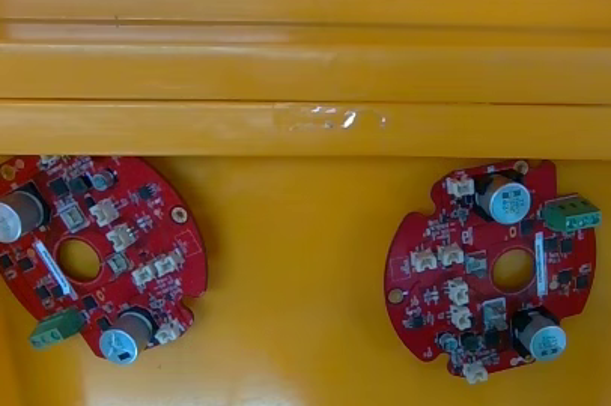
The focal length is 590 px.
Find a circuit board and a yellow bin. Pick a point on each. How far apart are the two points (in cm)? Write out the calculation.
Circuit board: pixel (425, 274), depth ≈ 23.4 cm
Yellow bin: pixel (301, 14), depth ≈ 21.4 cm
Offset in the image plane ≈ 10.6 cm
Depth offset = 23.4 − 21.4 = 2.0 cm
Distance = √(offset in the image plane² + depth offset²) = √(10.6² + 2.0²) = 10.8 cm
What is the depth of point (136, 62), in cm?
15.6
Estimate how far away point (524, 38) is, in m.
0.216
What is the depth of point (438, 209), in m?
0.226
